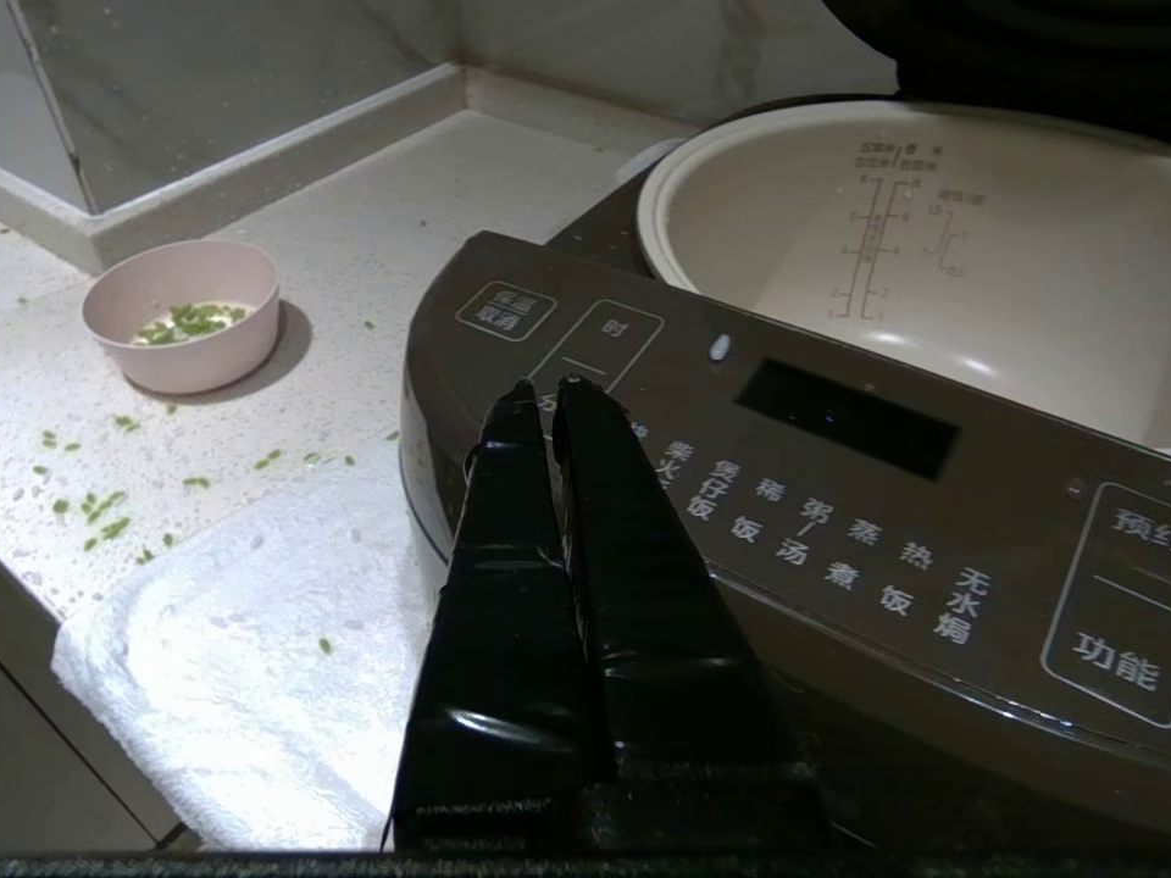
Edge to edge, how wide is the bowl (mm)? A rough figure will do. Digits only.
120

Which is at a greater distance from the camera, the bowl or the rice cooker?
bowl

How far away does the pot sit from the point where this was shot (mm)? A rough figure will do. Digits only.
374

